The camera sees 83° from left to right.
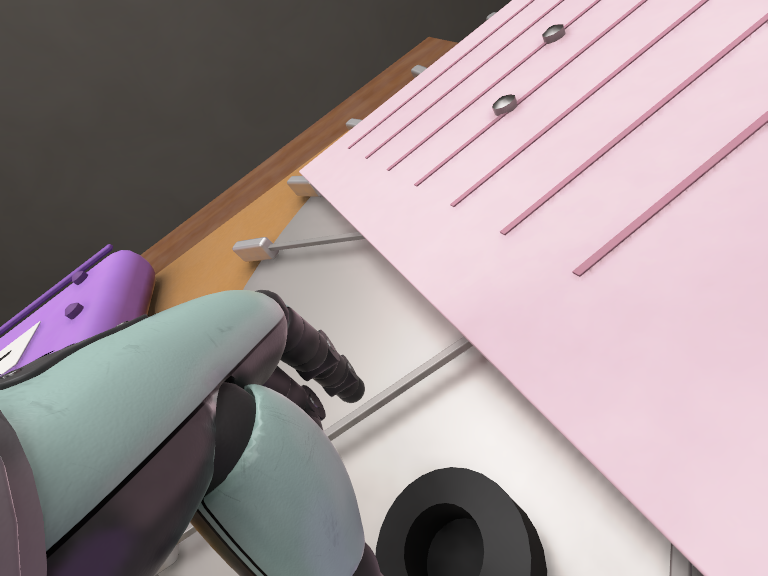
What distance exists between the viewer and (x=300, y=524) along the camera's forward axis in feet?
0.274

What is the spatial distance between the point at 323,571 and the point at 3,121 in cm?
294.0

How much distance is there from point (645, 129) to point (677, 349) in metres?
0.155

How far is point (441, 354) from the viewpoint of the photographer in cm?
26.4

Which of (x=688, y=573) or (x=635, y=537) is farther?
(x=635, y=537)

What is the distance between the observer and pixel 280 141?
8.518 ft

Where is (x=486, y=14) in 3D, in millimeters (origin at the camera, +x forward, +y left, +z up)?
(2547, -599, 1599)

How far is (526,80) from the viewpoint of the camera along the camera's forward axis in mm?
383

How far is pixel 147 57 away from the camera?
2195mm

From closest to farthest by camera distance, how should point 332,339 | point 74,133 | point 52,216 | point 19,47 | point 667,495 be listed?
point 667,495 → point 332,339 → point 19,47 → point 74,133 → point 52,216

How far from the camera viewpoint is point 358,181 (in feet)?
1.409

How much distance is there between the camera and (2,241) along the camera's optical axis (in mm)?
2455

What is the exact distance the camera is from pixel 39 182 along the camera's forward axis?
2.352 metres

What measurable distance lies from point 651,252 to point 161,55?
2.635m

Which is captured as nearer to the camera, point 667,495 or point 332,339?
point 667,495

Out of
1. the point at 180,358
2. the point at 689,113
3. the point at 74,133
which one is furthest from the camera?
the point at 74,133

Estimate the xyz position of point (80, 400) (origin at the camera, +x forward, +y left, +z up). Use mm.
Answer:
(61, 43, -16)

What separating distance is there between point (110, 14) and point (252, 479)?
271.0cm

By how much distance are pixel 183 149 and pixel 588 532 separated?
273.9cm

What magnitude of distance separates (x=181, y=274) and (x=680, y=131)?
0.617 metres

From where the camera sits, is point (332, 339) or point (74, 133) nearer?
point (332, 339)

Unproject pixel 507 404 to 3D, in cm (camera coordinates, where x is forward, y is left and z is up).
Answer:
(23.9, -6.8, -6.4)

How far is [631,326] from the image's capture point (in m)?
0.180
